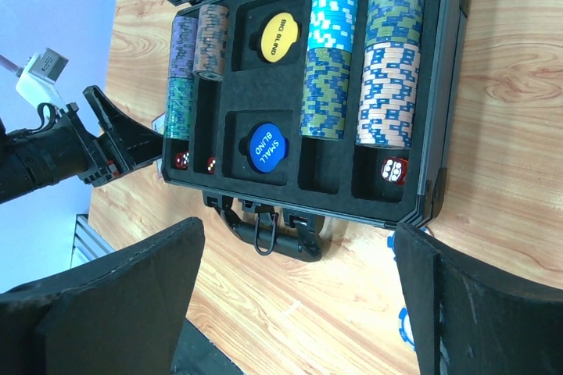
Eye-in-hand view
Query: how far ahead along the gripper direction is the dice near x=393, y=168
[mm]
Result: Approximately 81 mm.
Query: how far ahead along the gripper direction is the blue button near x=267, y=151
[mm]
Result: Approximately 155 mm.
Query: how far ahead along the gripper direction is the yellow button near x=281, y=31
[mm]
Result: Approximately 239 mm.
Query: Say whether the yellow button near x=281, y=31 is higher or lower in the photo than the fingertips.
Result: Higher.
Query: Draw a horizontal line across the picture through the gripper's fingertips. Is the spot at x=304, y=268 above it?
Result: No.
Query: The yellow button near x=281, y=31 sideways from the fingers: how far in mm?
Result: Left by 24 mm.
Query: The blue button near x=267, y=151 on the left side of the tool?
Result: Yes.
